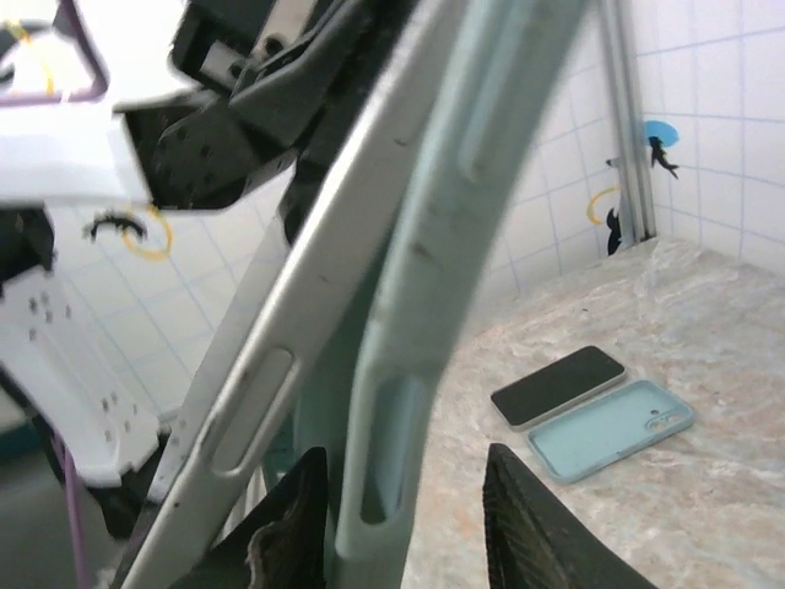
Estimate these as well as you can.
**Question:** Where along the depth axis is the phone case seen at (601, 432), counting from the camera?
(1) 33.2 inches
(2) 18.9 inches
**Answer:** 2

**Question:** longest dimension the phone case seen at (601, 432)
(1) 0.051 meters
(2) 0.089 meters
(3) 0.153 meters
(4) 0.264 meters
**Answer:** 3

